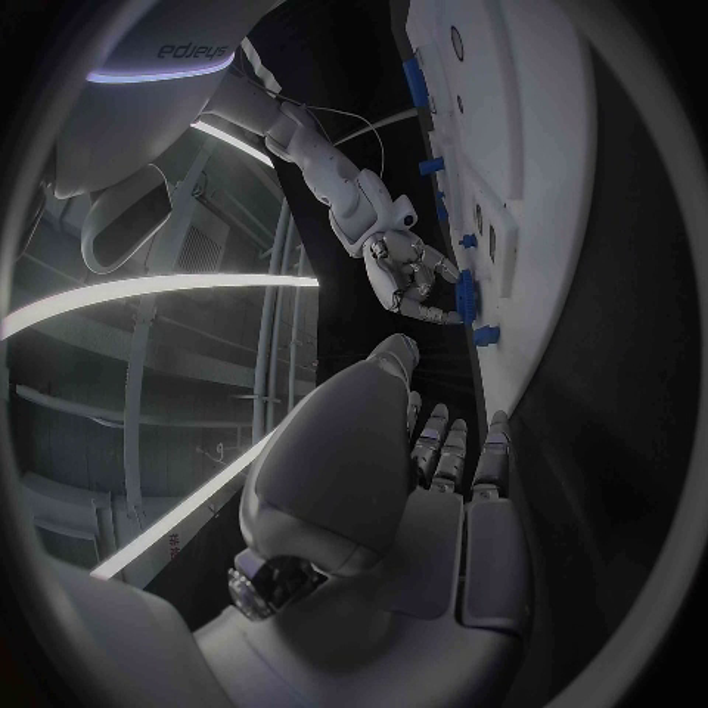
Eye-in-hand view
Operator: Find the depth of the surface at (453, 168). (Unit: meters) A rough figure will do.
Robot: 0.17 meters
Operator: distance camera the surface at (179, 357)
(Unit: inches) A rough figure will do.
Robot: 57 inches
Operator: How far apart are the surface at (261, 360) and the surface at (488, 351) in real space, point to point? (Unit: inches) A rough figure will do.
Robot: 89 inches
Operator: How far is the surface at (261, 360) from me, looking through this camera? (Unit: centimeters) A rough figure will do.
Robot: 210 centimeters
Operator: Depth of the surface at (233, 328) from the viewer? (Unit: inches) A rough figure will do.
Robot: 85 inches
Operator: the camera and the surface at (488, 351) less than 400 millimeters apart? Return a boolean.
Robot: true
